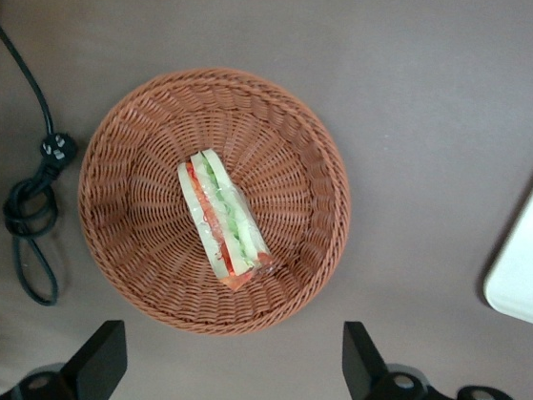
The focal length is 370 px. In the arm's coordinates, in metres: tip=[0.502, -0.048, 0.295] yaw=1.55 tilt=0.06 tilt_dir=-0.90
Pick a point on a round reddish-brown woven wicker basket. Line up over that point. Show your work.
Round reddish-brown woven wicker basket: pixel (277, 153)
Spot straight below the gripper: (264, 205)
Gap right in the picture ≈ 0.017 m
Gap up in the picture ≈ 0.059 m
Picture right, in the arm's axes = (cos(yaw), sin(yaw)) = (cos(1.55), sin(1.55)) = (0.021, 1.000)
Picture up, in the arm's axes = (-sin(yaw), cos(yaw)) = (-1.000, 0.021)
Move = gap right · picture right + gap up · picture up = 0.017 · (0.021, 1.000) + 0.059 · (-1.000, 0.021) = (-0.059, 0.018) m
New position = tip + move = (0.502, -0.048) + (-0.059, 0.018) = (0.443, -0.030) m
Length of the move = √((-0.059)² + 0.018²) = 0.062 m
Lined up to begin with (within 0.02 m)? 0.062 ≥ 0.02, so no
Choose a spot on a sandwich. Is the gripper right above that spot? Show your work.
Sandwich: pixel (235, 246)
Spot straight below the gripper: (264, 205)
Gap right in the picture ≈ -0.022 m
Gap up in the picture ≈ -0.019 m
Picture right, in the arm's axes = (cos(yaw), sin(yaw)) = (cos(1.55), sin(1.55)) = (0.021, 1.000)
Picture up, in the arm's axes = (-sin(yaw), cos(yaw)) = (-1.000, 0.021)
Move = gap right · picture right + gap up · picture up = -0.022 · (0.021, 1.000) + (-0.019) · (-1.000, 0.021) = (0.019, -0.022) m
New position = tip + move = (0.502, -0.048) + (0.019, -0.022) = (0.521, -0.070) m
Length of the move = √(0.019² + (-0.022)²) = 0.029 m
Lined up (within 0.02 m)? 0.029 ≥ 0.02, so no
